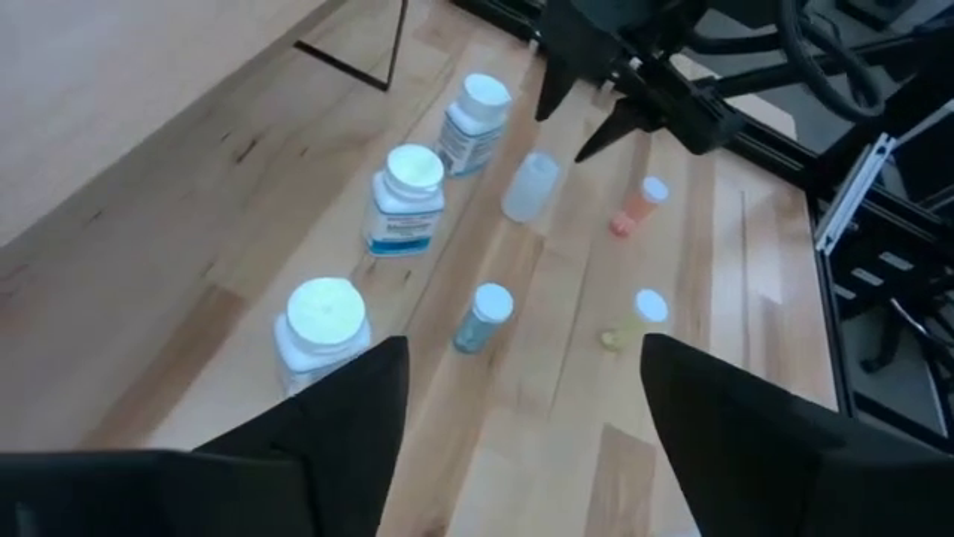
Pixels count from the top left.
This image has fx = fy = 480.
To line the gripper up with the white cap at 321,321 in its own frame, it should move 3.6 inches to the left and 2.0 inches down.
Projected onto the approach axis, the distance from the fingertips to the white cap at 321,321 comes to 5.0 inches.
